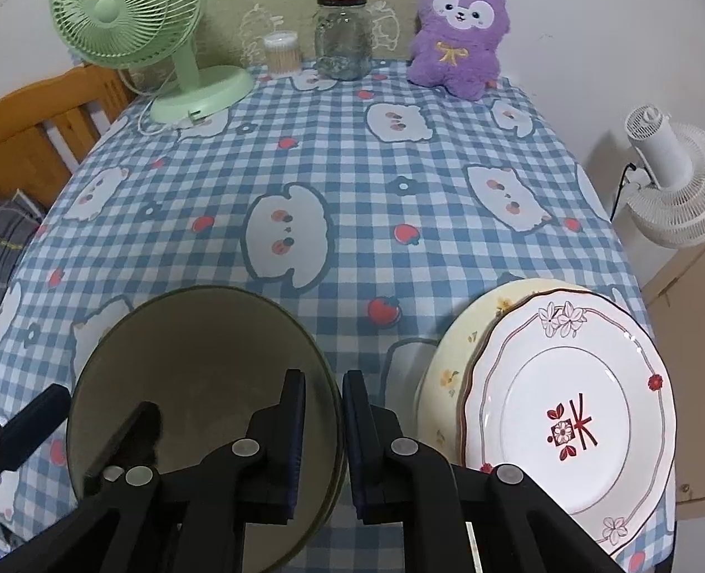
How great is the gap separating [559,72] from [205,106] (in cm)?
62.8

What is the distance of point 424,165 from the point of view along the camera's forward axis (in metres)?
0.338

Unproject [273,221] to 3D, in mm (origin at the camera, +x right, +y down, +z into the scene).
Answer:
(-70, -58, 295)

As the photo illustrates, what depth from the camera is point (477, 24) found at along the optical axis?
352mm

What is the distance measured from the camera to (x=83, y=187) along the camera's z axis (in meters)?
0.333

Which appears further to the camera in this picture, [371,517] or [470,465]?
[470,465]

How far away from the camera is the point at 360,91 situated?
0.429 metres

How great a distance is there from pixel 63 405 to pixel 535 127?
1.808 feet

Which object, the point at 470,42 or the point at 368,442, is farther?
the point at 470,42

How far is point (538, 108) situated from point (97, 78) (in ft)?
2.800

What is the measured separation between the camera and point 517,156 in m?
0.364

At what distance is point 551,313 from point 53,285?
17.32 inches

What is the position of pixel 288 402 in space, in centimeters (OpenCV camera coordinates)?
(-1.9, 3.4, 9.6)

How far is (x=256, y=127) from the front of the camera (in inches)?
15.03

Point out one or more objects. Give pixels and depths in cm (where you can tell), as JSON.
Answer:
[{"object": "bowl", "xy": [202, 347], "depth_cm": 14.6}, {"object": "cotton swab tub", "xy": [281, 52], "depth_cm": 41.8}, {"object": "purple plush toy", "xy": [461, 35], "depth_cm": 36.4}, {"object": "green fan", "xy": [130, 7]}, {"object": "white fan", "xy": [675, 191]}, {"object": "white flowered plate", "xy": [575, 414], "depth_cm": 18.1}]

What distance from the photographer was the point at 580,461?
6.44 inches

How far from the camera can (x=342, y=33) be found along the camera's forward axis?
15.08 inches

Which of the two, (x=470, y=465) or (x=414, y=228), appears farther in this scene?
(x=414, y=228)
